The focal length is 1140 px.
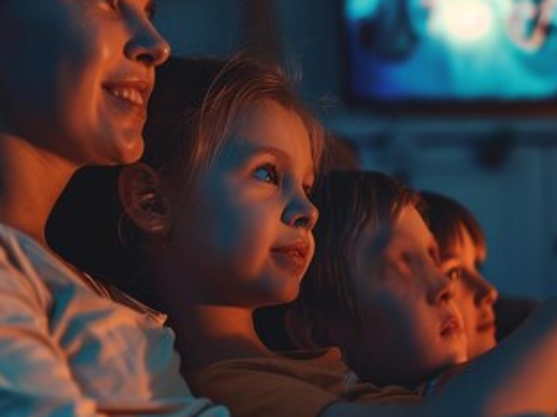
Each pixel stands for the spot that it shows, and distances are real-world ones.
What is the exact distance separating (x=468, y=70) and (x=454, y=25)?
171 millimetres

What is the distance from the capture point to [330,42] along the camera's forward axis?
439 cm

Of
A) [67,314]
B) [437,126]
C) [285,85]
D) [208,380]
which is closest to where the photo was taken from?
[67,314]

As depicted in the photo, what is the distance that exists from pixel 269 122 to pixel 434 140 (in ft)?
8.84

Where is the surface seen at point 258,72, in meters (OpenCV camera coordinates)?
(-0.02, -0.15, 1.27)

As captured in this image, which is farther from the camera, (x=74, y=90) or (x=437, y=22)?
(x=437, y=22)

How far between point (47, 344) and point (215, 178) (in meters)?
0.40

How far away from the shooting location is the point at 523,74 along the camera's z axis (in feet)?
14.0

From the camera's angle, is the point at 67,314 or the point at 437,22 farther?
the point at 437,22

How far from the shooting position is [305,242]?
1183 mm

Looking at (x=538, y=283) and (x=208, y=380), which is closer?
(x=208, y=380)

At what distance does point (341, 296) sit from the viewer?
1329mm

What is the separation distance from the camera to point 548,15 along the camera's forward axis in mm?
4278

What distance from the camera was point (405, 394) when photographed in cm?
119

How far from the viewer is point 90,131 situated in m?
1.02

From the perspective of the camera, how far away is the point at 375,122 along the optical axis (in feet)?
13.1

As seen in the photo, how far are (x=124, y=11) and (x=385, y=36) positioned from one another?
3.15m

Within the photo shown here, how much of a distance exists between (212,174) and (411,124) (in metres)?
2.75

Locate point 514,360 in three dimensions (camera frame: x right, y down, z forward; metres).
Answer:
(0.19, 0.13, 0.94)

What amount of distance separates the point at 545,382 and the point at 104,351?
358 mm

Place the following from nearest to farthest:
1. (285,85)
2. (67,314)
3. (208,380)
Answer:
(67,314) → (208,380) → (285,85)

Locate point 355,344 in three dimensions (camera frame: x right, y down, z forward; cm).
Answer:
(9, 16, 135)

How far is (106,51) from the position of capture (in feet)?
3.34
